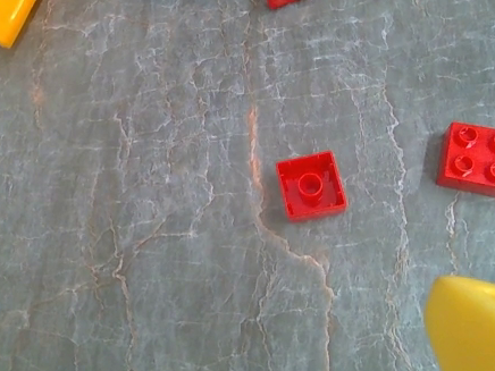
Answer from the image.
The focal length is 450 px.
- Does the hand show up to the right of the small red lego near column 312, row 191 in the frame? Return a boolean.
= False
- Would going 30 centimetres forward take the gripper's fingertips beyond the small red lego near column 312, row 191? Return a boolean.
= True
